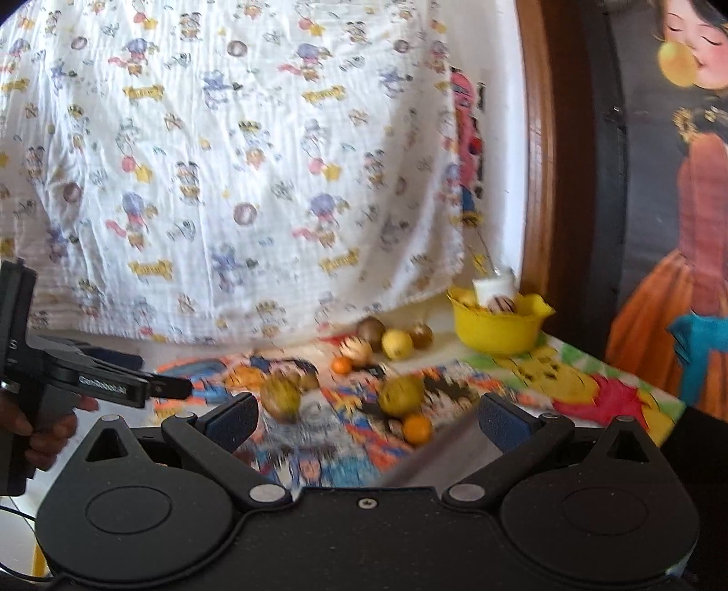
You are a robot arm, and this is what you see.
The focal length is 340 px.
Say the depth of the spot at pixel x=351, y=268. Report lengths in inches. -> Roughly 22in.
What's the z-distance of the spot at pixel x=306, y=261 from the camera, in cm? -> Roughly 52cm.
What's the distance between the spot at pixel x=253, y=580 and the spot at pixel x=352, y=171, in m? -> Roughly 0.54m.
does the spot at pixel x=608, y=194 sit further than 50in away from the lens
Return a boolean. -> False
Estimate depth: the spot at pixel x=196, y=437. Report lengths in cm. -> Roughly 7cm.
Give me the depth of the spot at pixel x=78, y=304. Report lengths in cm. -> Roughly 40cm.
